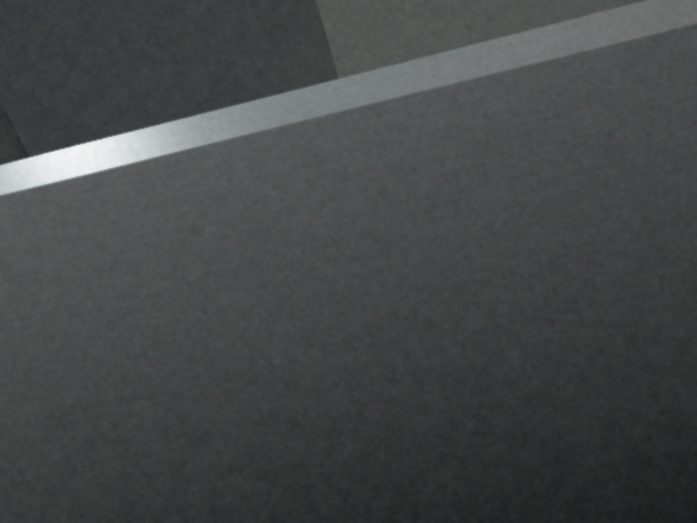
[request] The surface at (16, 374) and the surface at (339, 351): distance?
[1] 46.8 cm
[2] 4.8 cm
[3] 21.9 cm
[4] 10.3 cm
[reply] [4]
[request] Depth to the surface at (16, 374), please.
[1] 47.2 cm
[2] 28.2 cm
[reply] [2]
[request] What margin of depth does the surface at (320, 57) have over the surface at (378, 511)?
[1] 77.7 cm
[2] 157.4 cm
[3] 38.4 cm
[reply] [1]
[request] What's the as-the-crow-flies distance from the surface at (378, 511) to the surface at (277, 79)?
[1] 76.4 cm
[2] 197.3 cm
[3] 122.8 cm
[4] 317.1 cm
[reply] [1]
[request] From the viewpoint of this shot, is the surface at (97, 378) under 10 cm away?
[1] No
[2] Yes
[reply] [1]
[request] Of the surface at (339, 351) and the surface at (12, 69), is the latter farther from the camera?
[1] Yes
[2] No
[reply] [1]
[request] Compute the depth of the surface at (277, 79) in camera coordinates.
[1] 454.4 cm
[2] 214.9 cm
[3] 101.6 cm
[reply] [3]
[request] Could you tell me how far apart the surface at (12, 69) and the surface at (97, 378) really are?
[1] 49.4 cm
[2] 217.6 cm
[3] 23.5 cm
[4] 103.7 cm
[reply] [1]
